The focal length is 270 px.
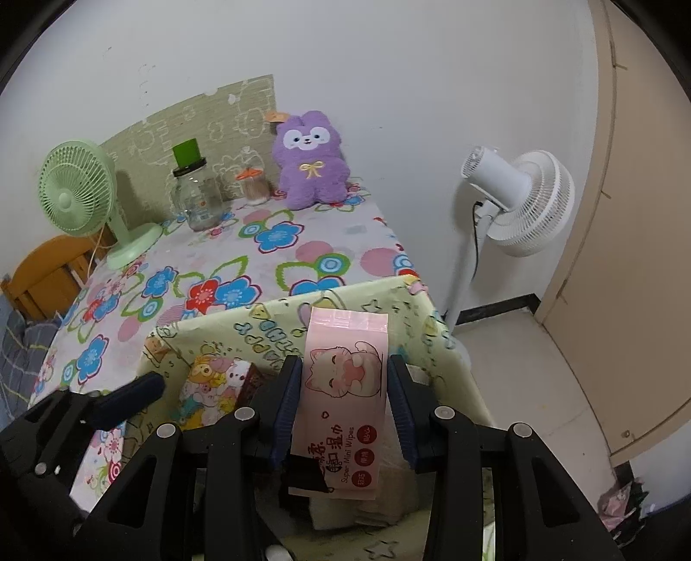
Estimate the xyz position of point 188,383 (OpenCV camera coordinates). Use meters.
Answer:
(-0.101, 0.057, 0.145)

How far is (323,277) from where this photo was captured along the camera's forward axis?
0.330 meters

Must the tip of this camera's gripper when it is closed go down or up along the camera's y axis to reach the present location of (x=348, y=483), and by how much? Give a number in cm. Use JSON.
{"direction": "down", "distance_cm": 4.7}

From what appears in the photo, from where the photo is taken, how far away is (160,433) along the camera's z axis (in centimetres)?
6.1

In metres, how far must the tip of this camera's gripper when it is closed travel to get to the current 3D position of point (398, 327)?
0.064

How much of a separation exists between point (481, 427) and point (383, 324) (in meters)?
0.070

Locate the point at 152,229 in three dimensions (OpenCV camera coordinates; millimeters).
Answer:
(-448, -155, 495)

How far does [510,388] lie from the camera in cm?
87.9

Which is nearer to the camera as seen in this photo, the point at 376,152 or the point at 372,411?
the point at 372,411

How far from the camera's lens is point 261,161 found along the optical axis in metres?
0.537

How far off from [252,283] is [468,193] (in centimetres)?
64.9

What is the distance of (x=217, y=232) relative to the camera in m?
0.459

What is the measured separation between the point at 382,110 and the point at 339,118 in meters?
0.103

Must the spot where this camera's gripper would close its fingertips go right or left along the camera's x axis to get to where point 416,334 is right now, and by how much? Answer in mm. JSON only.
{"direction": "right", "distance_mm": 44}

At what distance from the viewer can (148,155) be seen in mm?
446

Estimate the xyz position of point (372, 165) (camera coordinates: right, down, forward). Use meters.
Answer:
(0.072, -0.314, 0.588)

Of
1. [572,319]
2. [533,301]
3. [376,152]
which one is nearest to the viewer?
[376,152]

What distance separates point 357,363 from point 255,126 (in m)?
0.577

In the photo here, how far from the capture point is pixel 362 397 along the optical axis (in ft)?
0.364

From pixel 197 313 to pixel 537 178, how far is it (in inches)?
27.37

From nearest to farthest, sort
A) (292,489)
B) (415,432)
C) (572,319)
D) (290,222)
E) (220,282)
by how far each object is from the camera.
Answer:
(415,432) → (292,489) → (220,282) → (290,222) → (572,319)

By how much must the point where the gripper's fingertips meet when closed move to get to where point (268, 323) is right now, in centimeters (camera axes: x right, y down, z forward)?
(-5.0, -1.9, 3.8)

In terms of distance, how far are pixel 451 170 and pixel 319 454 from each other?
0.722m

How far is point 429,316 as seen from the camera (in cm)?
14.6

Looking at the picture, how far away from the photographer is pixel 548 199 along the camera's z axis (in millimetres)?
392

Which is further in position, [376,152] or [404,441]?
[376,152]
